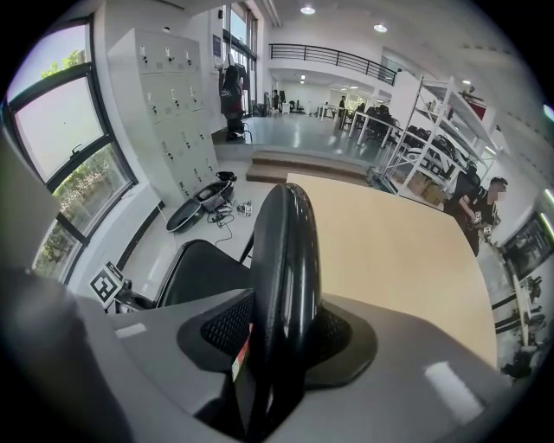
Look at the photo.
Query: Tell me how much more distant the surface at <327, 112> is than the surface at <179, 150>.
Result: 2.87m
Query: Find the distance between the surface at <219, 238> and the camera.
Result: 1.14m
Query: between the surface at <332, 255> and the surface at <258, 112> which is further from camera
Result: The surface at <258, 112>
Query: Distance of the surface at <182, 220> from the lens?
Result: 1.20m
